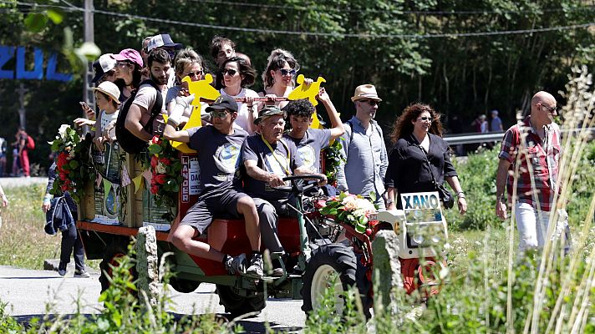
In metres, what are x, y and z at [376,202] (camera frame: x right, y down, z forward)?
(0.72, 0.32, 19.64)

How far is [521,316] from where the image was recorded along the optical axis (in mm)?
10633

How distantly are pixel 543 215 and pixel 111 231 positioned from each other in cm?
408

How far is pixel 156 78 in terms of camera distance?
1912cm

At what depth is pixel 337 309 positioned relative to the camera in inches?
623

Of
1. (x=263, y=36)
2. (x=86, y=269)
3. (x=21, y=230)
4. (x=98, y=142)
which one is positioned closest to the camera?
(x=98, y=142)

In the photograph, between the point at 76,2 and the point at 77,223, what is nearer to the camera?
the point at 77,223

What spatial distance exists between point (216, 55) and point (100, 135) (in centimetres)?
176

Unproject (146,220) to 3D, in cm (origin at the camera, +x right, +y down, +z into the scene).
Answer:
(-128, 46, 1833)

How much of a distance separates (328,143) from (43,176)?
5337 cm

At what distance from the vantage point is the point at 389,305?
11570 mm

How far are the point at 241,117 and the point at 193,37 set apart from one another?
5659cm

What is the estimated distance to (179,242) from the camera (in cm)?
1647

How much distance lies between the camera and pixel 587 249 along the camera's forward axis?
658 inches

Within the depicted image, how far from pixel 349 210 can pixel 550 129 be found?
2.74 meters

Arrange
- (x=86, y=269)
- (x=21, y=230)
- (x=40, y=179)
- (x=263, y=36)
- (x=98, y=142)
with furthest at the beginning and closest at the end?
(x=263, y=36) → (x=40, y=179) → (x=21, y=230) → (x=86, y=269) → (x=98, y=142)

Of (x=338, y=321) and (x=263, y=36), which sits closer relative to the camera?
(x=338, y=321)

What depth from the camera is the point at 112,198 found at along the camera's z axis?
19609 mm

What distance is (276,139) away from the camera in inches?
659

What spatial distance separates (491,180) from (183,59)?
710 inches

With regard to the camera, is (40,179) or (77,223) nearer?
(77,223)

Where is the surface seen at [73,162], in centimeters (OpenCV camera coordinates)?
(-213, -4, 2052)

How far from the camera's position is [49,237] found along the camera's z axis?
1385 inches
